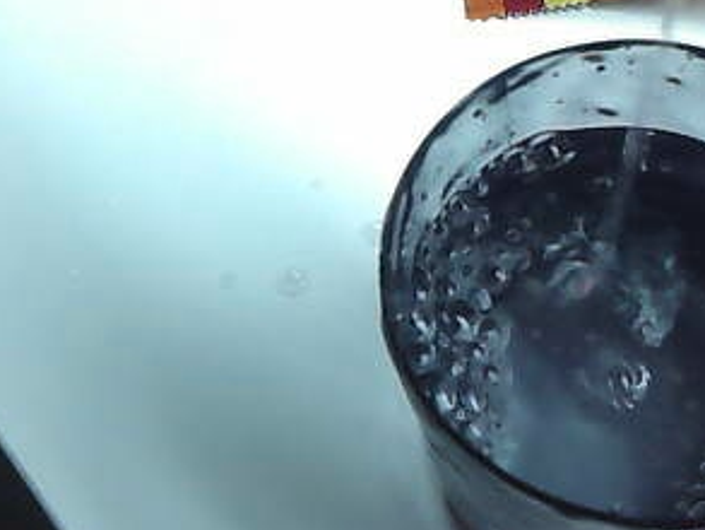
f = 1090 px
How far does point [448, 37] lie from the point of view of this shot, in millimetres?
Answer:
Close to 290 millimetres.
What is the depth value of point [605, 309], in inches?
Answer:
Its depth is about 8.5 inches.
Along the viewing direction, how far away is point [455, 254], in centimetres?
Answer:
Depth: 19.4 centimetres.
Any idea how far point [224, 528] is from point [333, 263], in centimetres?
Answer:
Straight line: 6.5 centimetres.
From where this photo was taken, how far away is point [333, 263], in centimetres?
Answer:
26.9 centimetres from the camera.
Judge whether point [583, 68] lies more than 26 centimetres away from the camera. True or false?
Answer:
False
